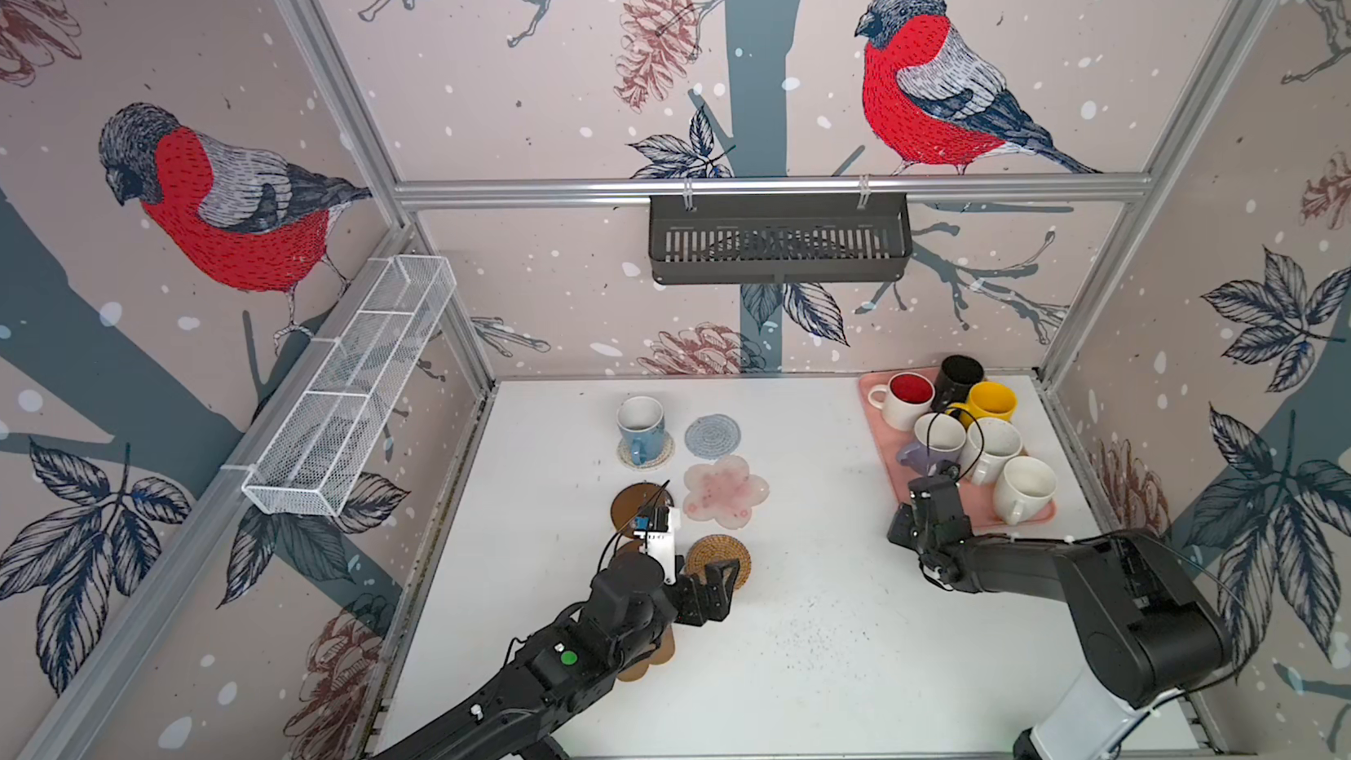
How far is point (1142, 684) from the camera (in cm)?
46.7
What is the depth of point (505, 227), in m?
1.020
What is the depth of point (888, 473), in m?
1.067
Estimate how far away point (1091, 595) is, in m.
0.494
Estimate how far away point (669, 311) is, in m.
1.160
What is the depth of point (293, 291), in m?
0.769
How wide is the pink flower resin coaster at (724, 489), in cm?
14.8
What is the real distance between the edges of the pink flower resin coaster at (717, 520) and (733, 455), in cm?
13.2
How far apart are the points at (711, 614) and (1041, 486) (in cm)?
60.4
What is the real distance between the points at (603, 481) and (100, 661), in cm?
65.2
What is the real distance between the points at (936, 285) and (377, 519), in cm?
104.3
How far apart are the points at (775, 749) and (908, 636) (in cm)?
25.6
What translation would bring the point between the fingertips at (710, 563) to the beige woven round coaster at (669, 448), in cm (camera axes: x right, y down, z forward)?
-9.1, -14.4, 32.4
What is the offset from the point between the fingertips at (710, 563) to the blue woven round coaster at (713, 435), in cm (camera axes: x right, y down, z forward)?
-0.8, -16.7, 33.2
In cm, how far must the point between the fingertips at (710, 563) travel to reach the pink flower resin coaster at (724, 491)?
26.7
